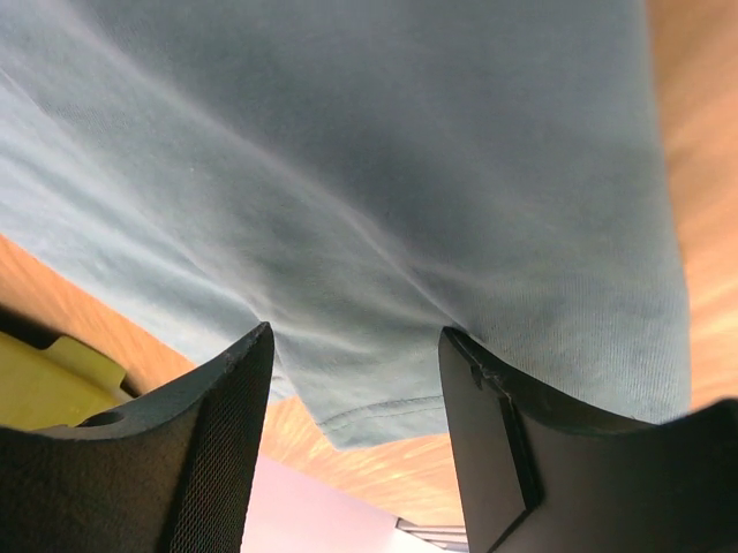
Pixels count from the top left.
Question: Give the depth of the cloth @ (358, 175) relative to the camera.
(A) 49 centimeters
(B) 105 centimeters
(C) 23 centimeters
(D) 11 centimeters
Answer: (D) 11 centimeters

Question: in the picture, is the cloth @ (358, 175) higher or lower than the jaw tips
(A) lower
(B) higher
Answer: (B) higher

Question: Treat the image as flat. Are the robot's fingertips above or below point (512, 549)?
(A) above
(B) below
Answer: (A) above

